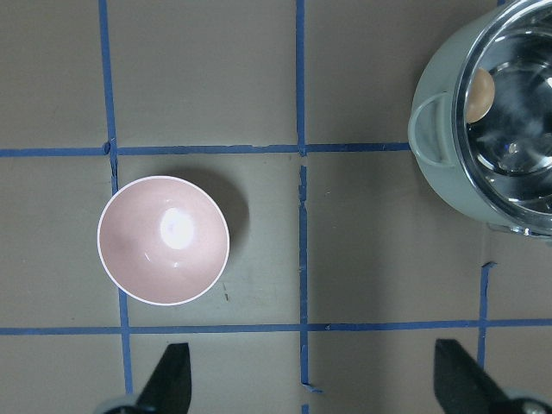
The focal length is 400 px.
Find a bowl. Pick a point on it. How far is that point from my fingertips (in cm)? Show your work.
Where the fingertips would meet: at (309, 351), depth ~ 16.0 cm
Bowl: at (164, 237), depth ~ 51.0 cm
Forward = object depth - fingertip depth = 51.0 - 16.0 = 35.0 cm
Right of the fingertips ~ -15.9 cm
Down from the fingertips ~ -1.8 cm
Straight-line distance = sqrt(forward**2 + right**2 + down**2) = sqrt(35.0**2 + (-15.9)**2 + (-1.8)**2) = 38.5 cm
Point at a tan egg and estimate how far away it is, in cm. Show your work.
Position in the image: (481, 90)
Edge pixels: (472, 122), (488, 72)
Apparent span = sqrt((488 - 472)**2 + (122 - 72)**2) = 52 px
Real span ~ 5.4 cm
Distance from the camera = focal length * real span / apparent span = 400 * 5.4 / 52 = 41.5 cm
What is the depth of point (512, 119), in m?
0.460
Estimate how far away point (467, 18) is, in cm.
47.8
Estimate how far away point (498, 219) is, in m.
0.392
